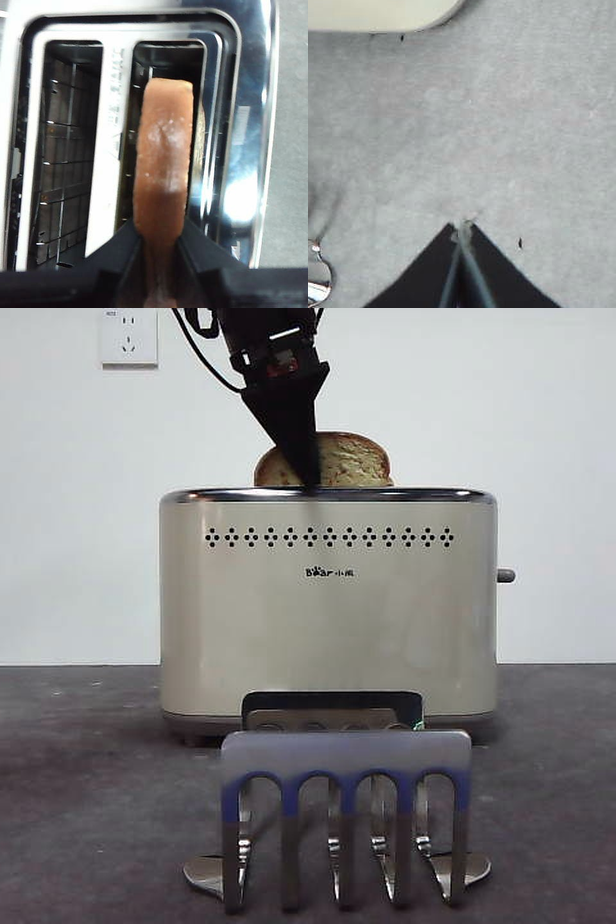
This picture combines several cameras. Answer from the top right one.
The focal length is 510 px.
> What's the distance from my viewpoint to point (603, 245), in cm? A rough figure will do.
Maybe 29 cm.
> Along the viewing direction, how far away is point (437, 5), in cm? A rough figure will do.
That's 31 cm.
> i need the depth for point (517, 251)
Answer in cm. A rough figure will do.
About 31 cm from the camera.
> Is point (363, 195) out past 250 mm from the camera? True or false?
true
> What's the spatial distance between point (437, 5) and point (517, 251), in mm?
My estimate is 157 mm.
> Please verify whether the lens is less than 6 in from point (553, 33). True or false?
false
